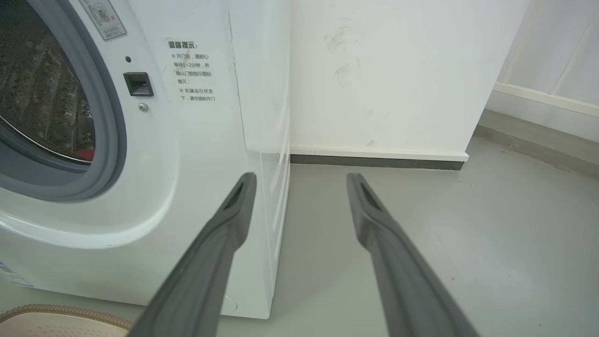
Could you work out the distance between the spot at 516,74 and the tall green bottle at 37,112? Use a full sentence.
I can't find the tall green bottle in this picture.
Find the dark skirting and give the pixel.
379,163
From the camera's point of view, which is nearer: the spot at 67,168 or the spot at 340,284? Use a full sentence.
Measured from the camera, the closer of the spot at 67,168 and the spot at 340,284 is the spot at 67,168.
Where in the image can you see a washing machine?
196,140
